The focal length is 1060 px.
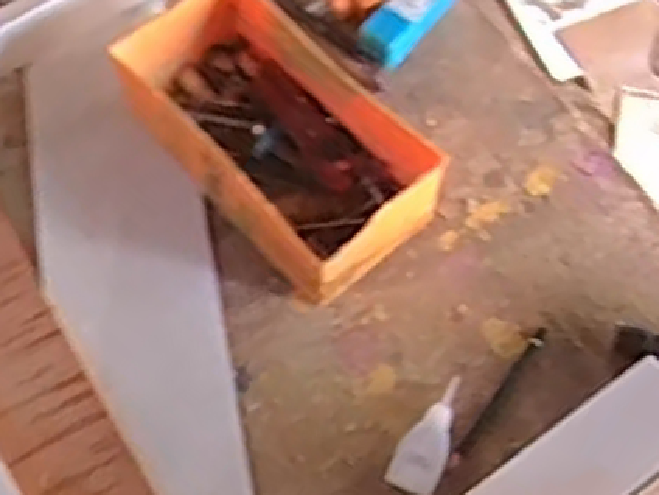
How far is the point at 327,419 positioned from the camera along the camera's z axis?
28.69 inches

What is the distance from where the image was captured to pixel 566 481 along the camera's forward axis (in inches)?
27.15

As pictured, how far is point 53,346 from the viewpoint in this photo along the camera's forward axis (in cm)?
74.2

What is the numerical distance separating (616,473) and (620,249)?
0.579ft

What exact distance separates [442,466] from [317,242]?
0.194 meters

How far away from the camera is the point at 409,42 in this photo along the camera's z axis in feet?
2.739

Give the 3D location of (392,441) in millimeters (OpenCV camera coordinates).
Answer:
(43, 132, 723)

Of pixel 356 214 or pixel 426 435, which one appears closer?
pixel 426 435

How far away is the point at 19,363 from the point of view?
0.736 metres

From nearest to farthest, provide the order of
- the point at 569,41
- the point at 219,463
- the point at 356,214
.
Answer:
the point at 219,463
the point at 356,214
the point at 569,41

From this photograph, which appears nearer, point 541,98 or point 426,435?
point 426,435

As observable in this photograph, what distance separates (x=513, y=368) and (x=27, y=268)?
358mm

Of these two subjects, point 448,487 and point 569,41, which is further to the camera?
point 569,41

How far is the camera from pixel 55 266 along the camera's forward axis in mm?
776

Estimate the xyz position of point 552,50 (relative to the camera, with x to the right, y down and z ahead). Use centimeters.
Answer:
(37.2, -32.8, 178.2)

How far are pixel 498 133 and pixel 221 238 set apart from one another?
0.768 ft

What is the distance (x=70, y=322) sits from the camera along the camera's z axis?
0.751m

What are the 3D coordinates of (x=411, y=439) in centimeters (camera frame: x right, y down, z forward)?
(5.4, 12.8, 70.8)

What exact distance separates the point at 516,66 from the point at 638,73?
3.212 ft

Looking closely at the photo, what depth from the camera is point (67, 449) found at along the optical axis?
70.9 centimetres

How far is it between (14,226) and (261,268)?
0.615 ft

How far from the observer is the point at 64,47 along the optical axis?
2.810 feet

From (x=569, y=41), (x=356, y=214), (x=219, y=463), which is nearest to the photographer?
(x=219, y=463)
